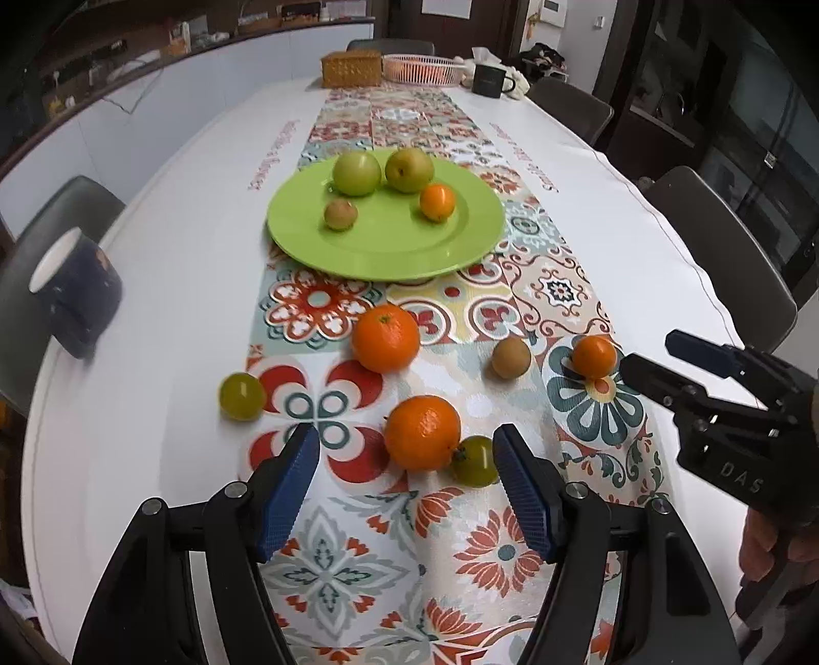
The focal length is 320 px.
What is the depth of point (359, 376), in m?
0.191
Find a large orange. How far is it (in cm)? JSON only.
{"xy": [385, 338], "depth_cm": 17.0}
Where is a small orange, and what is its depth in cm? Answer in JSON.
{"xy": [438, 202], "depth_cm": 25.0}
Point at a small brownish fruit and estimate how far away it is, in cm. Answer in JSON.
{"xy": [339, 214], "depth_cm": 23.3}
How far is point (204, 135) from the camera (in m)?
0.436
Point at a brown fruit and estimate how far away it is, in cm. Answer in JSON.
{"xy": [511, 357], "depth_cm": 18.1}
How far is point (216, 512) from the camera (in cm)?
6.4
